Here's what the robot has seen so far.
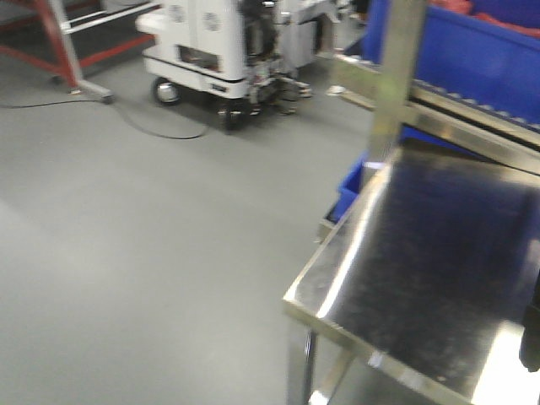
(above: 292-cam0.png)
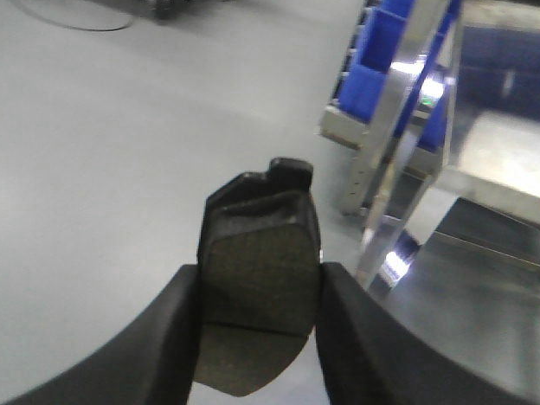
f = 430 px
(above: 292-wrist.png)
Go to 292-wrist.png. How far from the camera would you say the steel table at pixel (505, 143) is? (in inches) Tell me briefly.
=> 21.0 in.
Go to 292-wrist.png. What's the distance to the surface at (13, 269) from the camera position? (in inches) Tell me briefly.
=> About 46.2 in from the camera.
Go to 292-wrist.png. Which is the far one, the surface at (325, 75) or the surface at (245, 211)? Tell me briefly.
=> Looks like the surface at (325, 75).
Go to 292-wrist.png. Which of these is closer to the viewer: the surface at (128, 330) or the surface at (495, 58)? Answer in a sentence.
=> That would be the surface at (128, 330).
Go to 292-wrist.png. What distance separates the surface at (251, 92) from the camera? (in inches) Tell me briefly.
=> Estimated at 68.5 in.
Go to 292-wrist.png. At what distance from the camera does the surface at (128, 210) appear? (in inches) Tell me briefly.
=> Roughly 52.5 in.
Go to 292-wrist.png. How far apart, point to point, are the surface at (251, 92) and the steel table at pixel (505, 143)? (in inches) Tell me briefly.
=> ~51.9 in
